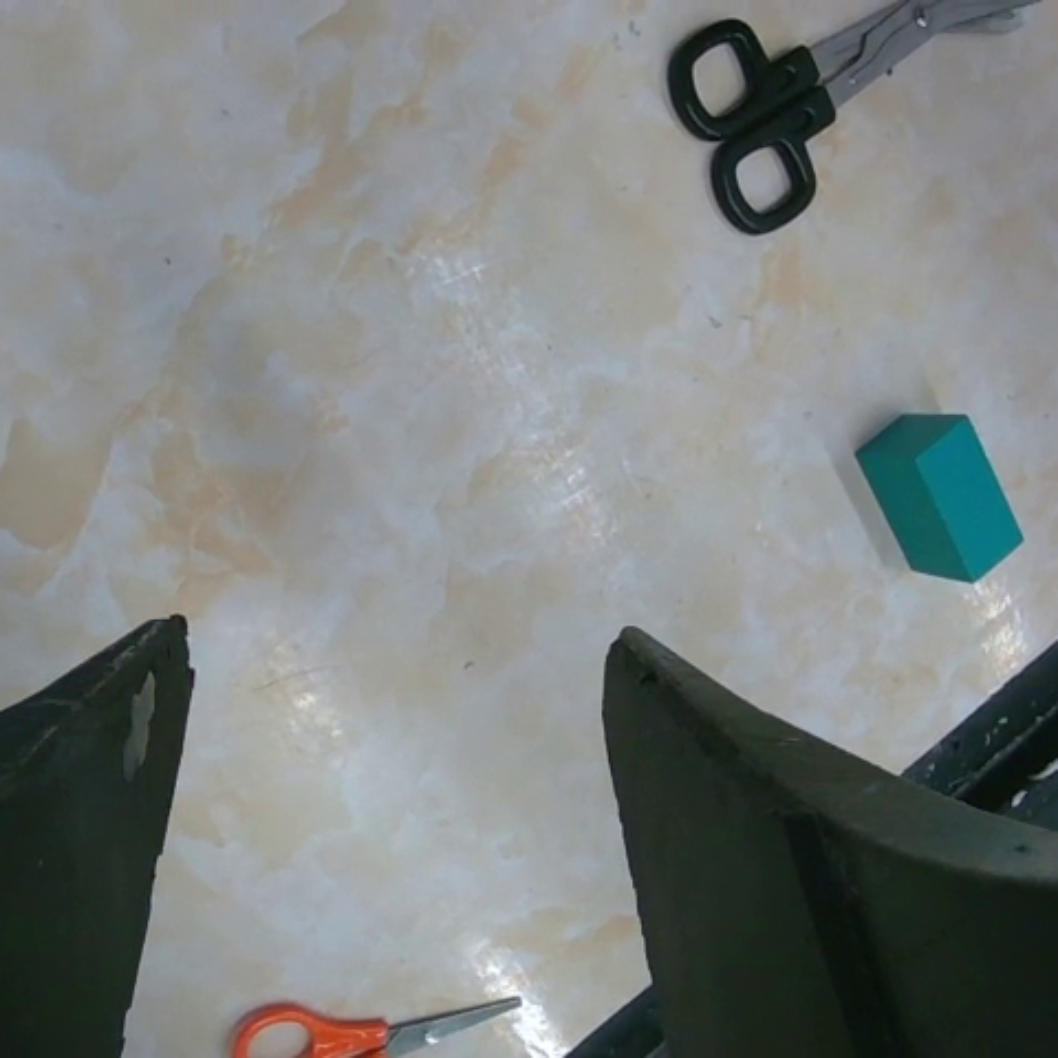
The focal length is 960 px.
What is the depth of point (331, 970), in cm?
28.2
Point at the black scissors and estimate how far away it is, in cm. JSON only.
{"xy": [796, 87], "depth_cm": 28.6}
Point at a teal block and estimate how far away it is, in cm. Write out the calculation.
Pixel: (926, 468)
Endpoints: (902, 418), (981, 575)
Size in pixels = sqrt((981 - 902)**2 + (575 - 418)**2) = 176 px
True size ~ 5.6 cm
Distance from the camera = focal length * true size / size in pixels = 960 * 5.6 / 176 = 30.5 cm
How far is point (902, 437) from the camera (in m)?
0.305
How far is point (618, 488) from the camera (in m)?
0.291
